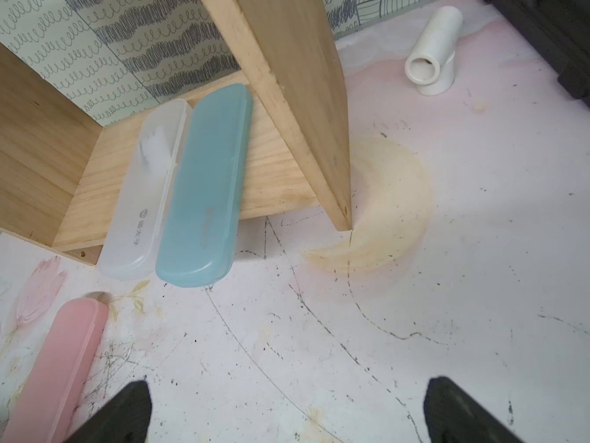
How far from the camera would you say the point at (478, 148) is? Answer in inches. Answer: Approximately 11.0 in
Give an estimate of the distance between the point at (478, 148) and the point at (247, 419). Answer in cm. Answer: Approximately 30.8 cm
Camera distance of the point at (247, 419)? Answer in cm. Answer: Approximately 25.1 cm
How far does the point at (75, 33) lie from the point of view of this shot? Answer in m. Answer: Approximately 0.498 m
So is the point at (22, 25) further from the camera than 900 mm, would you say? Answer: No
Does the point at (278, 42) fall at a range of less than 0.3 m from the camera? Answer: Yes
